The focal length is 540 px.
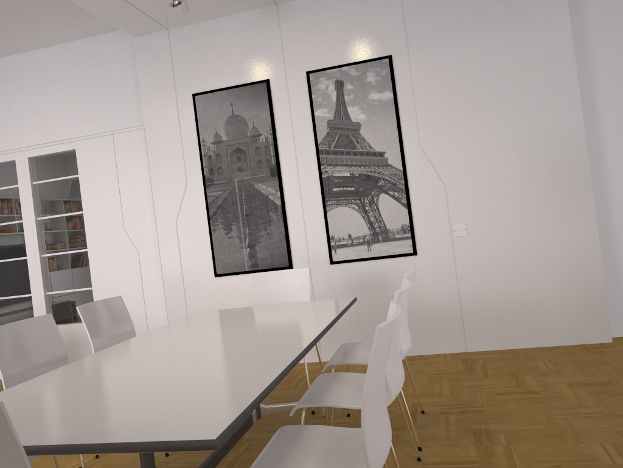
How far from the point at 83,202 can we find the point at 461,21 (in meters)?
4.13

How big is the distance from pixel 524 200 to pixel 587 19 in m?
1.62

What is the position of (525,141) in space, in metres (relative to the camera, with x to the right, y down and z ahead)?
(1.80, -0.68, 4.53)

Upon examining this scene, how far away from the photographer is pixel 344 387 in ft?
8.23

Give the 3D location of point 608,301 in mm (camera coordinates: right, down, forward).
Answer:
(2503, 668, 4552)

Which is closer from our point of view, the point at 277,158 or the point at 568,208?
the point at 568,208

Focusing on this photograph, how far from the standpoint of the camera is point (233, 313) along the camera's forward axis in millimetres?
3653

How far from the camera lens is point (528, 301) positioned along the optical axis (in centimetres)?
454

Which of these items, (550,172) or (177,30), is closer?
(550,172)

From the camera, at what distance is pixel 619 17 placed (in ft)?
14.7

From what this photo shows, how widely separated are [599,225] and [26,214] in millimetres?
5689

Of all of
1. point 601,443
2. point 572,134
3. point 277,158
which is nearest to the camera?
point 601,443

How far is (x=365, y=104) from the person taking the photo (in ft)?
15.8

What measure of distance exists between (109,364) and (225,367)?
2.25ft

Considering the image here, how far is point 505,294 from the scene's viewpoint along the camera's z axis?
459 centimetres

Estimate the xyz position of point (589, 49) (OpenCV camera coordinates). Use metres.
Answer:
(2.35, -1.46, 4.55)

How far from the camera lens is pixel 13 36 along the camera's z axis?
17.7ft

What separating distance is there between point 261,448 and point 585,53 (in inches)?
159

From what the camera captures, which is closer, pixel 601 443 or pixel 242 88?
pixel 601 443

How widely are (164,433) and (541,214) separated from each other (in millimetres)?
3874

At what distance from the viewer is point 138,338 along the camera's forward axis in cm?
311

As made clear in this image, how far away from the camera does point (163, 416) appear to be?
5.31ft

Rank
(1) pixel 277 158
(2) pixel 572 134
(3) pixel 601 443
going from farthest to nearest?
1. (1) pixel 277 158
2. (2) pixel 572 134
3. (3) pixel 601 443
